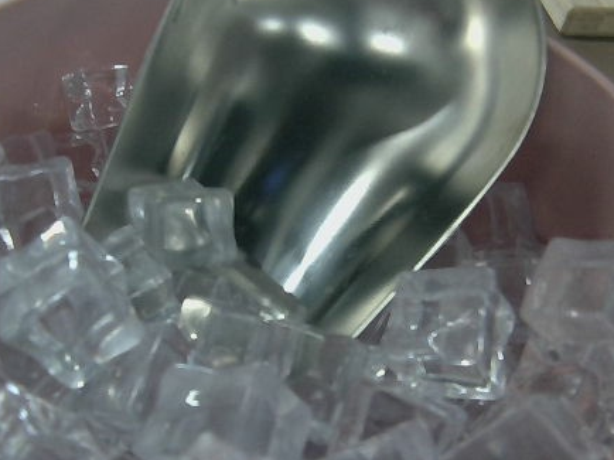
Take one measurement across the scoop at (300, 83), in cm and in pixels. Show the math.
Real span ~ 10.2 cm
Edge pixels: (161, 25), (502, 167)
Span in pixels = sqrt((502 - 161)**2 + (167 - 25)**2) = 369 px
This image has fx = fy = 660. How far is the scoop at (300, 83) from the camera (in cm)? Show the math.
Distance = focal length * real span / span in pixels = 660 * 10.2 / 369 = 18.2 cm
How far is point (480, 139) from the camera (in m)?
0.179
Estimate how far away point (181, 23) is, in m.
0.184
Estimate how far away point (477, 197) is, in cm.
17.7
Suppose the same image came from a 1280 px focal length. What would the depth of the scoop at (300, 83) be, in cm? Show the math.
Distance = focal length * real span / span in pixels = 1280 * 10.2 / 369 = 35.4 cm
